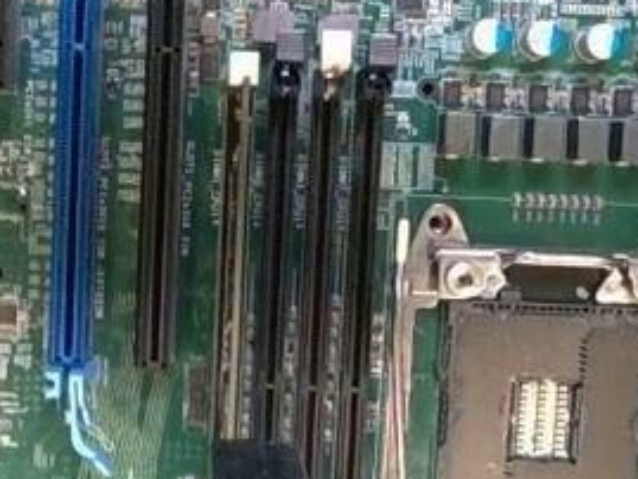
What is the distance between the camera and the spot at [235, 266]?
Looks like 224 mm.
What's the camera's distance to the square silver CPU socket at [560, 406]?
Roughly 239 mm.
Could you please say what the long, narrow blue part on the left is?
An expansion card slot
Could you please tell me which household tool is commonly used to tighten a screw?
A screwdriver
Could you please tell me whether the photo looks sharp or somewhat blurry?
Somewhat blurry
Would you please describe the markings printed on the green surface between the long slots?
There is small, pale lettering printed along the slots.
